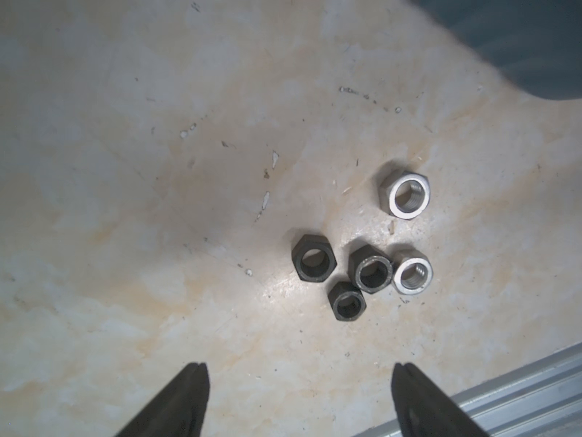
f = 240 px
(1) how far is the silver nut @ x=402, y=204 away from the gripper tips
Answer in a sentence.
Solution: The gap between the jaw tips and the silver nut @ x=402, y=204 is about 4 in.
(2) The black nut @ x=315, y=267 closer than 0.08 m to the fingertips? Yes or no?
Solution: Yes.
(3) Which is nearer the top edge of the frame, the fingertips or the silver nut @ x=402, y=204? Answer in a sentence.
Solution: The silver nut @ x=402, y=204 is nearer the top of the frame than the fingertips.
